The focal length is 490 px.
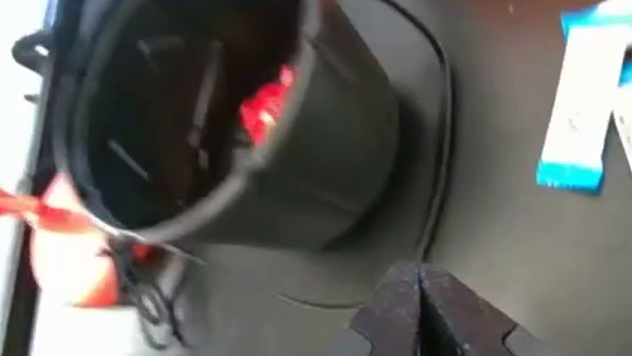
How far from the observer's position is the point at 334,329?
0.994ft

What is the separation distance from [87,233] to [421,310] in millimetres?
410

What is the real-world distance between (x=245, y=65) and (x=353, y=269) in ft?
0.535

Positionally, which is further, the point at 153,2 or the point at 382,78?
the point at 153,2

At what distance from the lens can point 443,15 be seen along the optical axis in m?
0.328

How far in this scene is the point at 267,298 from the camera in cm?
34.1

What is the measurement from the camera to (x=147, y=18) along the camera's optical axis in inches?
12.24

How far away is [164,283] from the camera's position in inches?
15.92

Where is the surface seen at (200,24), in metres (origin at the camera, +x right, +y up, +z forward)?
(-0.073, 0.098, 0.324)

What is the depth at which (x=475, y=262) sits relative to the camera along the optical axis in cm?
26.5

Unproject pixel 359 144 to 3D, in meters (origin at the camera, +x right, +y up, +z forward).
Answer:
(0.022, 0.016, 0.242)

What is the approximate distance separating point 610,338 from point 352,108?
165 mm

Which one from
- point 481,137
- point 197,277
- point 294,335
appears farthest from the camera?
point 197,277

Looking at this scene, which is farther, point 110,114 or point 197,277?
point 197,277

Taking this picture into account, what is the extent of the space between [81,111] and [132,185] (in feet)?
0.174

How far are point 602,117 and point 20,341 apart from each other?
1.788ft

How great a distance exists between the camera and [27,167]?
55.9 cm

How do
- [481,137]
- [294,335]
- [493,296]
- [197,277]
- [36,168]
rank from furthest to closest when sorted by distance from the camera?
1. [36,168]
2. [197,277]
3. [294,335]
4. [481,137]
5. [493,296]

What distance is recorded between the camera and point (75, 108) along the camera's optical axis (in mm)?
294

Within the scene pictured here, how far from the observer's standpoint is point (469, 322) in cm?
7.3

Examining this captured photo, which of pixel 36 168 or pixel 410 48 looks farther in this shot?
pixel 36 168

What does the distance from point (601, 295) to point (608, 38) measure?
0.136 metres

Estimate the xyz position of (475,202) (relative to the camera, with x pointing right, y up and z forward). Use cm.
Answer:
(9.3, -1.4, 27.6)
